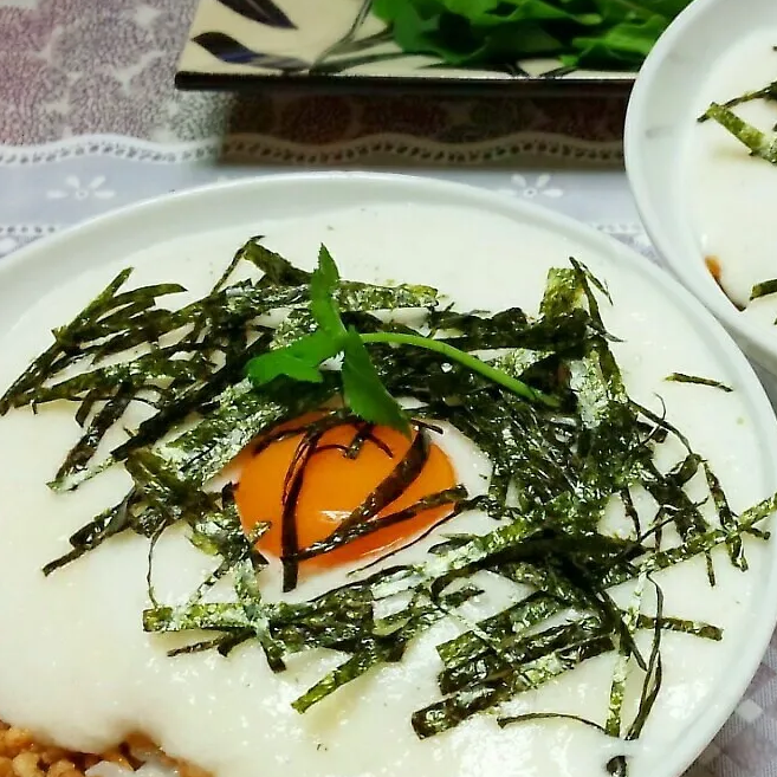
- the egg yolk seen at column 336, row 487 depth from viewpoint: 284 mm
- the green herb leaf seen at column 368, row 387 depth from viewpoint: 281 mm
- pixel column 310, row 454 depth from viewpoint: 288 mm
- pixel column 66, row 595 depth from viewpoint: 275 mm
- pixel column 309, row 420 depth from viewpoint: 296 mm
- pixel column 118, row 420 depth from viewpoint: 298 mm
